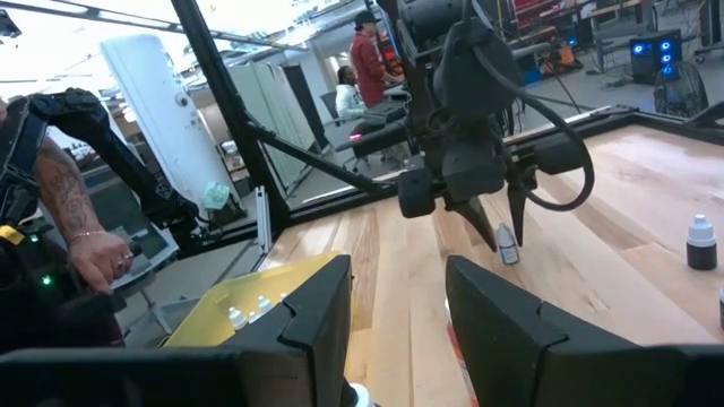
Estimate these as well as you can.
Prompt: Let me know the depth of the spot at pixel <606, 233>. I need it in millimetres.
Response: Approx. 406 millimetres

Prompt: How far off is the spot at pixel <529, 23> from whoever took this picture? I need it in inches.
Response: Approx. 151.9 inches

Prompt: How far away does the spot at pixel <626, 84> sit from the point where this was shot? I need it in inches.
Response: Approx. 134.8 inches

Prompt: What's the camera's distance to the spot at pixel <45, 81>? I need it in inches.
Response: Approx. 134.0 inches

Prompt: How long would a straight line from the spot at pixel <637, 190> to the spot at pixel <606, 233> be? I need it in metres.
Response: Approx. 0.111 metres

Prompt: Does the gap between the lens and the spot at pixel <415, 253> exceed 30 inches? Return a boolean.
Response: False

